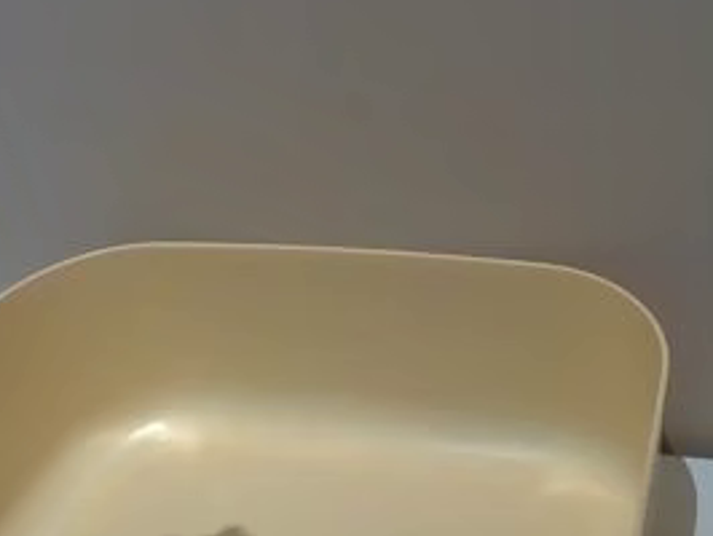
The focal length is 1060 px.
Compute the depth of the spot at pixel (12, 363) in camera coordinates. In inches, please. No need to be exact. Number only.
16
What's the spatial distance between the spot at pixel (159, 253) and the spot at pixel (454, 135), in inches? No need to be exact. Number only.
5
how far behind the spot at pixel (381, 4), depth-wise, is the spot at pixel (159, 253), in inches? No need to be exact. Number only.
3
Taking 40 inches as the threshold, is the spot at pixel (250, 464) beyond it from the camera? True or false?
False
